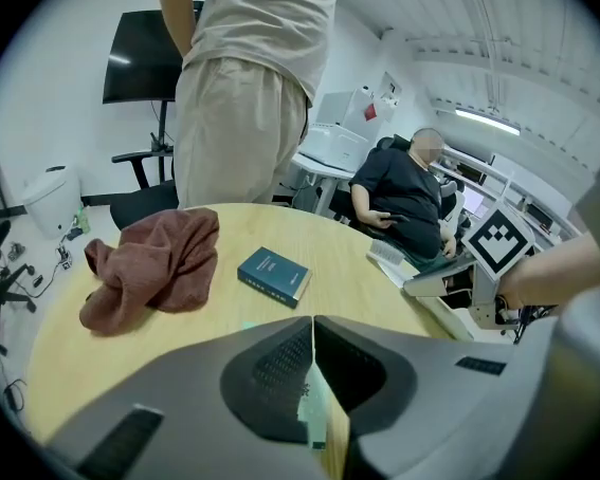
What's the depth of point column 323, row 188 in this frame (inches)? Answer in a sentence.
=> The camera sees point column 323, row 188 at a depth of 43.6 in.
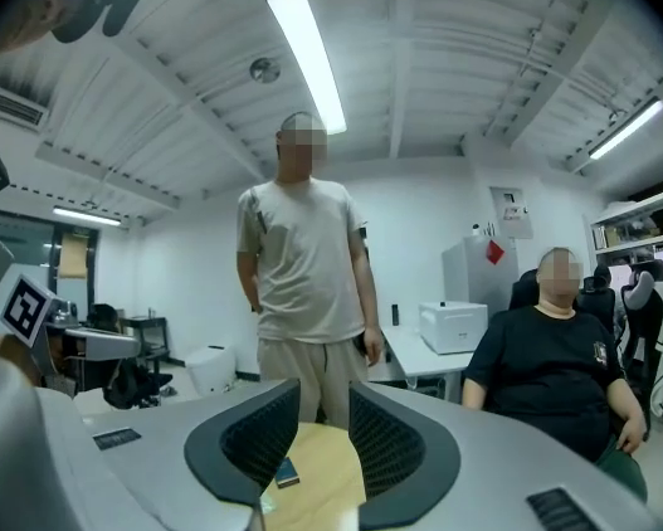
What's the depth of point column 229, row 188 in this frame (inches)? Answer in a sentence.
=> The camera sees point column 229, row 188 at a depth of 131.8 in.
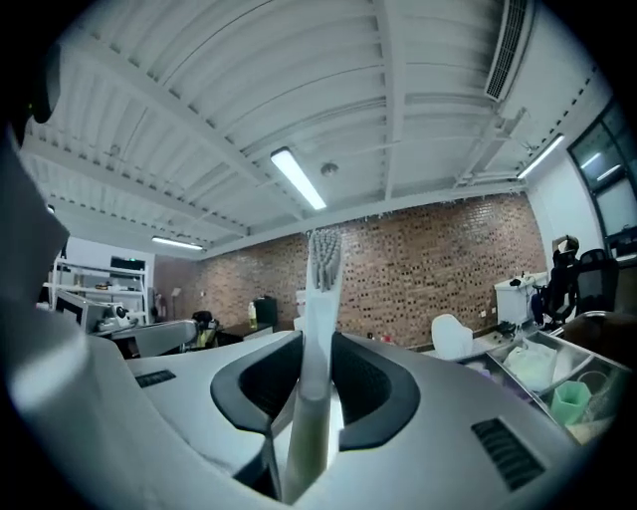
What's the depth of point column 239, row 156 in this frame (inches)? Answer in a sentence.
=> The camera sees point column 239, row 156 at a depth of 68.5 in.
